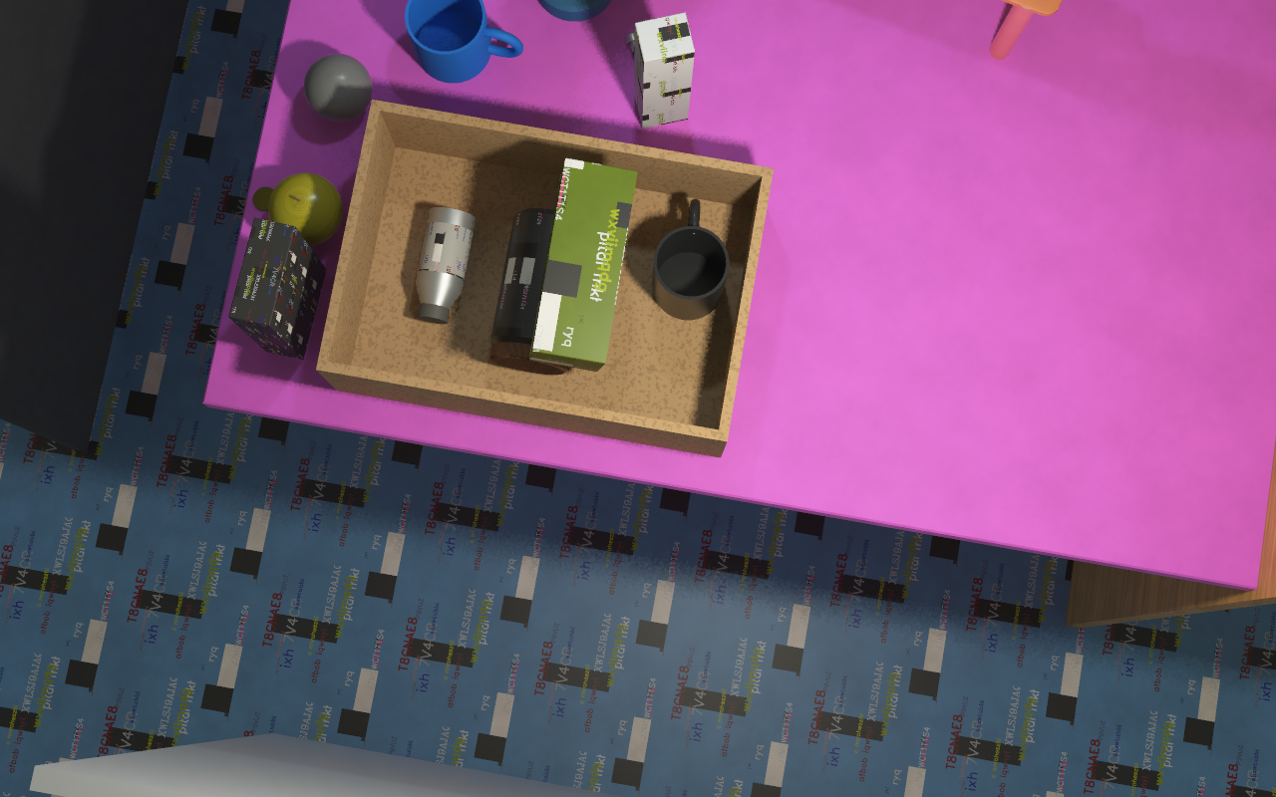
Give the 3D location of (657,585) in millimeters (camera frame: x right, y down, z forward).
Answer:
(27, 259, 2537)

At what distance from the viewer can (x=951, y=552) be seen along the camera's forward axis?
254.6 cm

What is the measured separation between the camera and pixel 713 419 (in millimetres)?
1782

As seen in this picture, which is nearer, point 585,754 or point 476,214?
point 476,214

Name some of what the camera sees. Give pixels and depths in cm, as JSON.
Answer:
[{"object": "ball", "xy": [338, 88], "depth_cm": 176.8}, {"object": "coin", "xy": [262, 198], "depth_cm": 181.5}]

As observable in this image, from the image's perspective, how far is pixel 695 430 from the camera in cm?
166.2

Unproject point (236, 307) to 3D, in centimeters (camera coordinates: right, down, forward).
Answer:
(-35.6, -8.1, 162.4)

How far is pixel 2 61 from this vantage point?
2029 mm

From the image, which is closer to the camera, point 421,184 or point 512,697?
point 421,184

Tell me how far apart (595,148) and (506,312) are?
0.174 metres

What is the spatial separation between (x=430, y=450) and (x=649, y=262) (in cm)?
84.3

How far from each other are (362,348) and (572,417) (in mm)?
244

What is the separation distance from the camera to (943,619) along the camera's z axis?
8.307ft

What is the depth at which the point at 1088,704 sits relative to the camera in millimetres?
2515

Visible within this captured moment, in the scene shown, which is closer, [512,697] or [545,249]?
[545,249]

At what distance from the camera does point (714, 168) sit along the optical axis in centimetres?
170.3

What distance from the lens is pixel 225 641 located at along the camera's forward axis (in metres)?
2.523

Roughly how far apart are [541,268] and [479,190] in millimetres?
142
